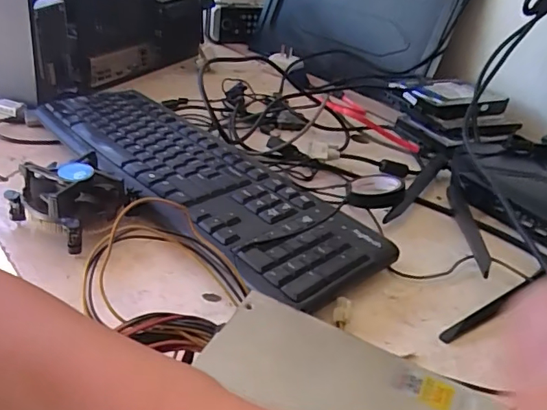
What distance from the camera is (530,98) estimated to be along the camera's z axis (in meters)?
0.729

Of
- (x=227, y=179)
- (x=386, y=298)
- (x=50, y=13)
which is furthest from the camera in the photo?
(x=50, y=13)

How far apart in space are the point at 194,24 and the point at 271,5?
206 mm

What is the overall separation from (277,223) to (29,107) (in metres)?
0.361

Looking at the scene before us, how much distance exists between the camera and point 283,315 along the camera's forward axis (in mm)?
281

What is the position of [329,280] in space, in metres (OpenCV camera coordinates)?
(0.042, 0.059, 0.398)

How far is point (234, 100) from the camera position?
68.3 cm

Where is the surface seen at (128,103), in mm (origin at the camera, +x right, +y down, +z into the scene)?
(-181, -126, 605)

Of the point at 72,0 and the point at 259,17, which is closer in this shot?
the point at 72,0

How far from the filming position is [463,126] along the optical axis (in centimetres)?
72.9

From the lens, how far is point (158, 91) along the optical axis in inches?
30.09

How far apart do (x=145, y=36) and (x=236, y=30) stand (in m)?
0.208

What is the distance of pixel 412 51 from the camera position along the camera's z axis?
2.581ft

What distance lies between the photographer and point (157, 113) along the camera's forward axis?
59.7 centimetres

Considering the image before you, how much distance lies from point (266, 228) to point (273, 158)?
17.1 cm

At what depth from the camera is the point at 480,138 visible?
732 millimetres

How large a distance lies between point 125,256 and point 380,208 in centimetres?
25.9

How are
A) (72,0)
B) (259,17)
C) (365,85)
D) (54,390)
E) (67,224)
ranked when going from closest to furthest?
(54,390), (67,224), (72,0), (365,85), (259,17)

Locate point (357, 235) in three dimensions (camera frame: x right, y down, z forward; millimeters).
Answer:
(73, 27, 460)

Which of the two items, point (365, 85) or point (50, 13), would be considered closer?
point (50, 13)

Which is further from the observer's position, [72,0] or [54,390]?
[72,0]

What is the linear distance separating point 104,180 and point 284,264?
0.174 m

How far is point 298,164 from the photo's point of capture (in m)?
0.591
